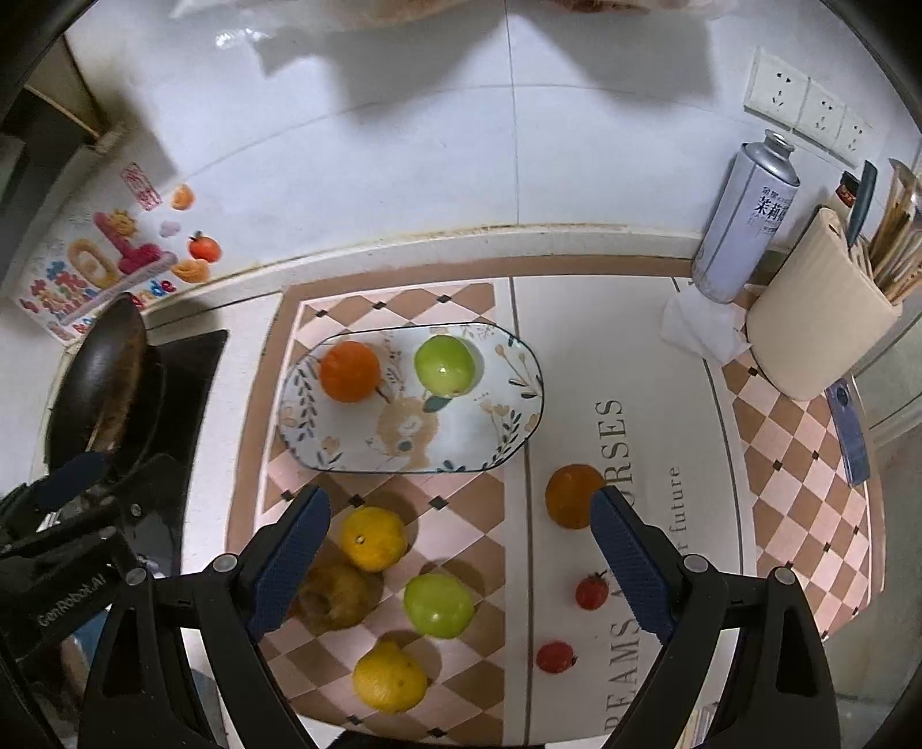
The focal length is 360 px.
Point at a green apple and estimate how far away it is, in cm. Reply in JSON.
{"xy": [444, 364], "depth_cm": 32.1}
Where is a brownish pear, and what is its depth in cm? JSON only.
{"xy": [337, 597], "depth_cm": 24.1}
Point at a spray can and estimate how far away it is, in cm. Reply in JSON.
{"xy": [744, 225], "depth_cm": 26.6}
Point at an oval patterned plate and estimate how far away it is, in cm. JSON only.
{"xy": [323, 438], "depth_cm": 35.2}
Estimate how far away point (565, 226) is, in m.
0.398
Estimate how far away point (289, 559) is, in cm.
7.9
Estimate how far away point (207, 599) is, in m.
0.054
